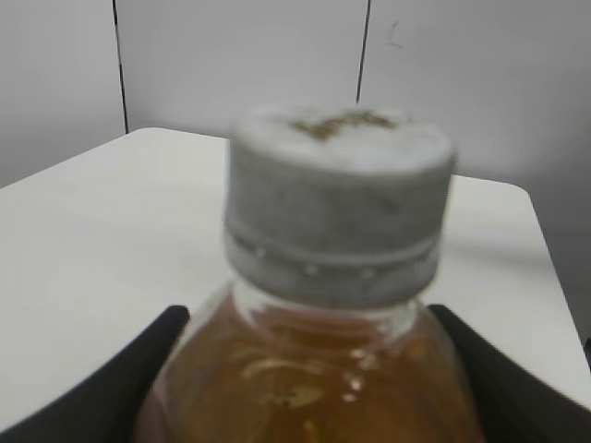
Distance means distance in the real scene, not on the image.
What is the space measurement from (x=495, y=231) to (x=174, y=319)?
358mm

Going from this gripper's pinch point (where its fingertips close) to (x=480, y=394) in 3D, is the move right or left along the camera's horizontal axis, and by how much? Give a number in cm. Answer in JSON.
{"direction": "right", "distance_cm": 3.1}

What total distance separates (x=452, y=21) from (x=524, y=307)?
0.277 metres

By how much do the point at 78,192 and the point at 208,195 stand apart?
11.5 cm

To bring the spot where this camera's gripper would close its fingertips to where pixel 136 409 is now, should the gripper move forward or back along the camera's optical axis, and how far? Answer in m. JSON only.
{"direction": "back", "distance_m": 0.038}

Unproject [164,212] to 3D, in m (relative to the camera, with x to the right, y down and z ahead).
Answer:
(-0.112, 0.005, 0.391)

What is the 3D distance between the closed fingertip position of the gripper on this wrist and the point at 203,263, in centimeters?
22.3

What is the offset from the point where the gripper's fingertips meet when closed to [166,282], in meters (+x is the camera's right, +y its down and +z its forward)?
(-0.090, 0.017, 0.189)

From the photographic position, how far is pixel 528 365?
264 millimetres

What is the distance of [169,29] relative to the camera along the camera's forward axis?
0.530 m

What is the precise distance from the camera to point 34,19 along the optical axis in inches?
19.10

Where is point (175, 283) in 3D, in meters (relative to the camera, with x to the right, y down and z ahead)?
(-0.081, 0.053, 0.309)

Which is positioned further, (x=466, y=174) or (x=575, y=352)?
(x=466, y=174)

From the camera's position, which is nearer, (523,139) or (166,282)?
(166,282)

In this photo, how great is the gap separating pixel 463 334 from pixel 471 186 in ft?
1.352

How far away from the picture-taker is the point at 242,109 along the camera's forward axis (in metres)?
0.544

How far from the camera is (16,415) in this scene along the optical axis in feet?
0.710

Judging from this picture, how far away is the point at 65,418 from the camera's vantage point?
0.238 feet

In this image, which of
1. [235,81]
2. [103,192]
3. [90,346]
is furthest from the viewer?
[235,81]

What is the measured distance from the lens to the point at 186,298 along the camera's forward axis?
0.973 feet

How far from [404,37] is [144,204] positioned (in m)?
0.299

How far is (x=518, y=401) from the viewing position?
7.6cm

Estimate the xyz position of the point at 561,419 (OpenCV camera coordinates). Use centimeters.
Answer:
(4.1, 3.3, 7.1)

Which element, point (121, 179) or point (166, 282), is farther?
point (121, 179)

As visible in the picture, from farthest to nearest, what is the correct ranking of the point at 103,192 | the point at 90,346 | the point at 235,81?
1. the point at 235,81
2. the point at 103,192
3. the point at 90,346

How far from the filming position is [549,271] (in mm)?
352

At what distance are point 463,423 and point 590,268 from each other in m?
0.507
